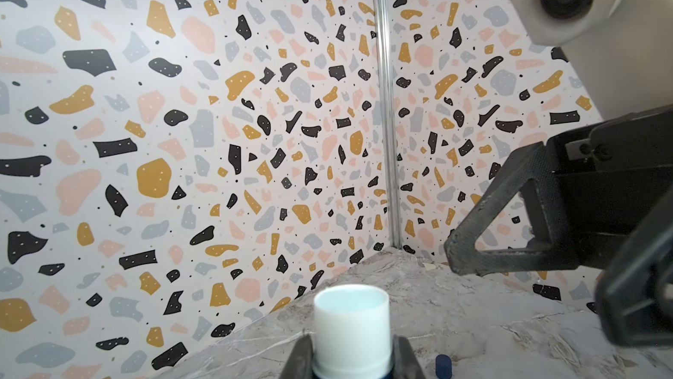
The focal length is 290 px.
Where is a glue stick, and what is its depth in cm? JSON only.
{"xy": [351, 316], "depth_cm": 7.9}
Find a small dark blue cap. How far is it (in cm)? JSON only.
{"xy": [443, 360], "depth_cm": 46.3}
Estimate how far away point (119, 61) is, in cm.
47.2
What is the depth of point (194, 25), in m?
0.538
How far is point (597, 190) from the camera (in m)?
0.141
